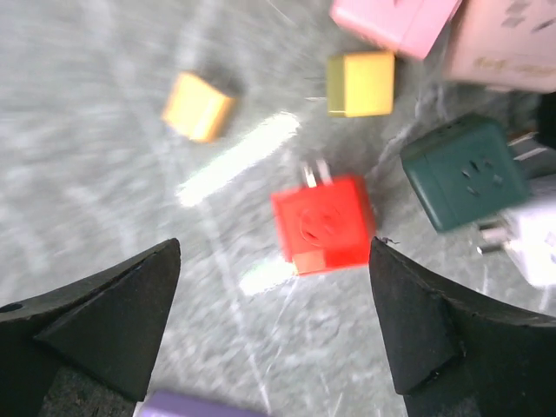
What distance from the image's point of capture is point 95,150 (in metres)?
0.343

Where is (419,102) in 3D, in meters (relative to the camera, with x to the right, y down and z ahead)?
(0.098, -0.076, 0.249)

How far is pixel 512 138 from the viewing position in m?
0.213

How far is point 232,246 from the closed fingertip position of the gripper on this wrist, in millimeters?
193

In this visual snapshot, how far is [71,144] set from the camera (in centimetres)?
34.9

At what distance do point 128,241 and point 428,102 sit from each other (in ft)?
1.061

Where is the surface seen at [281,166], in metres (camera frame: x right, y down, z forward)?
(-0.003, -0.035, 0.294)

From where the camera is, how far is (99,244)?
38.4 cm

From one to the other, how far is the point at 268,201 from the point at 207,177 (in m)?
0.062

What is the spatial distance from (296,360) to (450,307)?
318mm

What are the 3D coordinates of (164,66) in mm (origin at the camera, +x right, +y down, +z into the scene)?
(-104, -121, 293)

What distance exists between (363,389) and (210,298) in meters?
0.185

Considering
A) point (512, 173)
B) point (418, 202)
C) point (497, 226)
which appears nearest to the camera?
point (512, 173)

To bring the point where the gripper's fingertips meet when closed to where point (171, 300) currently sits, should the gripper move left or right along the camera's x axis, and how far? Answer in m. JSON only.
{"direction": "left", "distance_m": 0.041}

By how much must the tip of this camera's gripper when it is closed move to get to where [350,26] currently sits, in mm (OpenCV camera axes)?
(43, -122, 46)

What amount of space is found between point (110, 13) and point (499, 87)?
305 mm

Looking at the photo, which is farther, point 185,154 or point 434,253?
point 185,154

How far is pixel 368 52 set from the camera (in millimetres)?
226

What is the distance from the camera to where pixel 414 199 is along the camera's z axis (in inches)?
10.74

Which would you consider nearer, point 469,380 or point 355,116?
point 469,380

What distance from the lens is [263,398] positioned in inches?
15.49

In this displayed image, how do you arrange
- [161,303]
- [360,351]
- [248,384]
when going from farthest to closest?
[248,384]
[360,351]
[161,303]

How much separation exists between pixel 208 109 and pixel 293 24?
90mm

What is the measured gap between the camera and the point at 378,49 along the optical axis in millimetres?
244

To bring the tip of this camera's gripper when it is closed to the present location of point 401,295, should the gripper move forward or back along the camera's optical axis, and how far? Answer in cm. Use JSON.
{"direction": "back", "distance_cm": 4.5}

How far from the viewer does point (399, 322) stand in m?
0.108

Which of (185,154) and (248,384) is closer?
(185,154)
